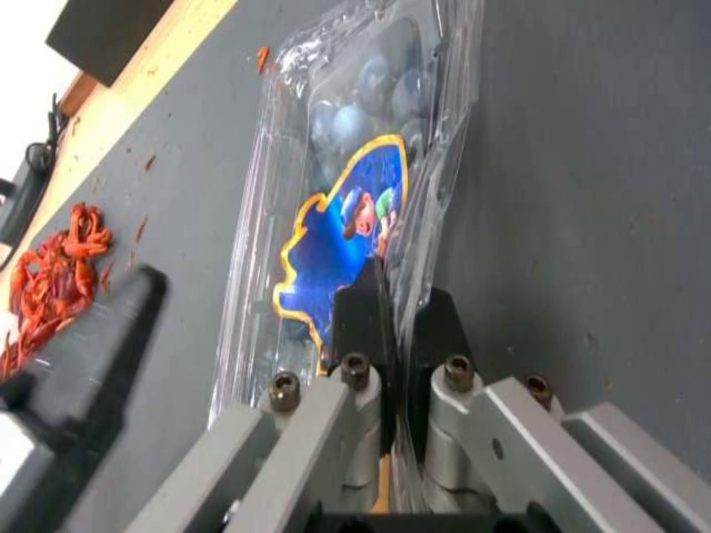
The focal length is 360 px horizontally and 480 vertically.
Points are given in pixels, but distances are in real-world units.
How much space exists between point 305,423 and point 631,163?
0.108 m

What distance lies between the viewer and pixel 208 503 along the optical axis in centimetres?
6.2

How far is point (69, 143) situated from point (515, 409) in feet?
2.354

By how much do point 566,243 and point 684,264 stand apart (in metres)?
0.027

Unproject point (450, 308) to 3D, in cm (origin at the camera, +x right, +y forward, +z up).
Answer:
(2.9, 11.0, -0.9)

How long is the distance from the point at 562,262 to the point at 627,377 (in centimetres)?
2.9

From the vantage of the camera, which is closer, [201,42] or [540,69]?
[540,69]

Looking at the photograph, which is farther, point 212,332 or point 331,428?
point 212,332

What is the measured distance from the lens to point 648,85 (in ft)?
0.354

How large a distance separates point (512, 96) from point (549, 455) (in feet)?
0.344

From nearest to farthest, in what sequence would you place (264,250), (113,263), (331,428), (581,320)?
(331,428) → (581,320) → (264,250) → (113,263)

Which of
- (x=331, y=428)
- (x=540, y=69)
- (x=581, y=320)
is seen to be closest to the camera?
(x=331, y=428)

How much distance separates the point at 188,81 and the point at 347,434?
0.342 meters

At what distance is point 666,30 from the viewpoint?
10.9cm

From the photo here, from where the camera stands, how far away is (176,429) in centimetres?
20.2

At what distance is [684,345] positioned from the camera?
0.088 meters

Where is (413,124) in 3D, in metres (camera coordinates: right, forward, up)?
(0.022, 0.141, 0.042)

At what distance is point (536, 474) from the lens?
65 mm

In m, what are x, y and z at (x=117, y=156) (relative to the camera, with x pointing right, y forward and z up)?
(-0.272, 0.402, 0.095)

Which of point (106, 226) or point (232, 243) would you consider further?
point (106, 226)

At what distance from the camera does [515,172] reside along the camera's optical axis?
12.5 centimetres

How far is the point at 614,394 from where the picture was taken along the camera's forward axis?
0.305 ft

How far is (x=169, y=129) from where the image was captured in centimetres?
33.2
